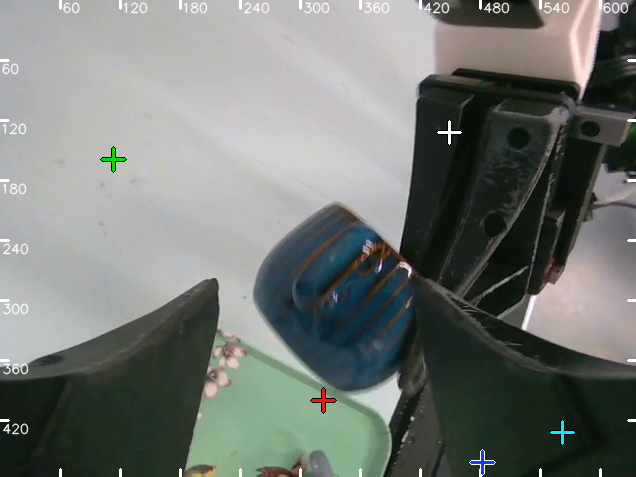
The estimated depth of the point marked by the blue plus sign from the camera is 87 mm.
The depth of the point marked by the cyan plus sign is 60 mm.
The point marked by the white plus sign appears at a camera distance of 152 mm.
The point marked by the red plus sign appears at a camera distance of 474 mm.
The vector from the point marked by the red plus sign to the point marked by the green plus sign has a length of 384 mm.
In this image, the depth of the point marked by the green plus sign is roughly 457 mm.
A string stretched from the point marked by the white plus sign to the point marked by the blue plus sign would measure 114 mm.
